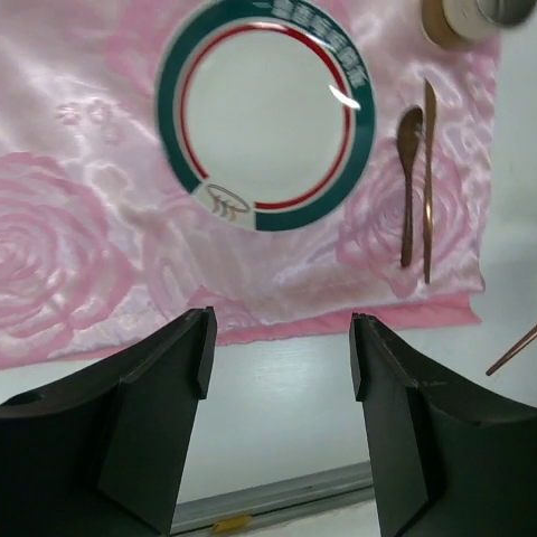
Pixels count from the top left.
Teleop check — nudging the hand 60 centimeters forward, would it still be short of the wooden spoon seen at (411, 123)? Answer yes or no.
no

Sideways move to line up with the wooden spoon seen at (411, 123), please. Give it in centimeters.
11.7 centimeters right, more or less.

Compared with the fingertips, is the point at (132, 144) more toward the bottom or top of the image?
The point at (132, 144) is nearer the top of the image than the fingertips.

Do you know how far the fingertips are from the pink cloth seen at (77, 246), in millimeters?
The gap is 264 millimeters.

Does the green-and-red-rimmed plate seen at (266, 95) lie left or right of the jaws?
Left.

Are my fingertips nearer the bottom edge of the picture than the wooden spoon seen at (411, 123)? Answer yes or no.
Yes.

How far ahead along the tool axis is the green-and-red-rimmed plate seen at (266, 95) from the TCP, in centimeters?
28.0 centimeters in the pointing direction.

